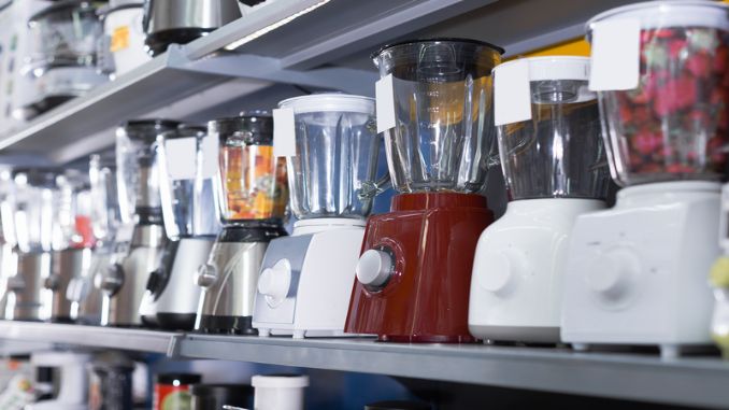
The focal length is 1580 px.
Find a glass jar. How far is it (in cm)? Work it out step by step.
Position in the image: (440, 113)
Opposite edges: (439, 189), (441, 39)
Size in the image = √((441 − 439)² + (189 − 39)²) = 150 px
True size ≈ 20.2 cm
Distance = focal length × true size / size in the image = 1580 × 20.2 / 150 = 212.8 cm
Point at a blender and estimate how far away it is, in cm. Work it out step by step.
Position in the image: (427, 192)
Opposite edges: (408, 340), (448, 39)
Size in the image = √((448 − 408)² + (340 − 39)²) = 304 px
True size ≈ 39.1 cm
Distance = focal length × true size / size in the image = 1580 × 39.1 / 304 = 203.2 cm
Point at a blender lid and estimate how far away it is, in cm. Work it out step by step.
Position in the image: (438, 41)
Opposite edges: (370, 55), (504, 50)
Size in the image = √((504 − 370)² + (55 − 50)²) = 134 px
True size ≈ 17.9 cm
Distance = focal length × true size / size in the image = 1580 × 17.9 / 134 = 211.1 cm
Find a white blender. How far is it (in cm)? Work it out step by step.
Position in the image: (538, 196)
Opposite edges: (512, 340), (561, 58)
Size in the image = √((561 − 512)² + (340 − 58)²) = 286 px
True size ≈ 33.6 cm
Distance = focal length × true size / size in the image = 1580 × 33.6 / 286 = 185.6 cm
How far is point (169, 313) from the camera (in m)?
2.501
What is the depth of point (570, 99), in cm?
193.0
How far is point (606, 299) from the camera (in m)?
1.658
